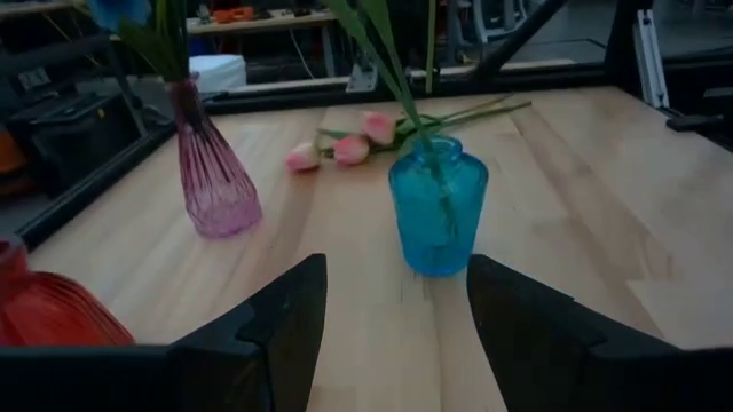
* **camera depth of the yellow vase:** Yellow vase not visible.
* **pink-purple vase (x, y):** (212, 177)
